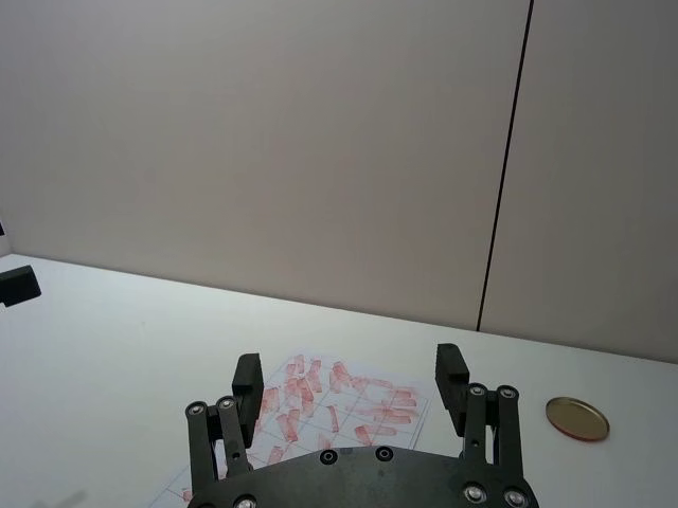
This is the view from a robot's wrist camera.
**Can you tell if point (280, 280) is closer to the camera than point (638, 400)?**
no

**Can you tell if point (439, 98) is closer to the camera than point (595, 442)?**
no

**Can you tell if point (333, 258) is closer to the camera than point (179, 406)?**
no

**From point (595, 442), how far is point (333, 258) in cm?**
approx. 42.7cm

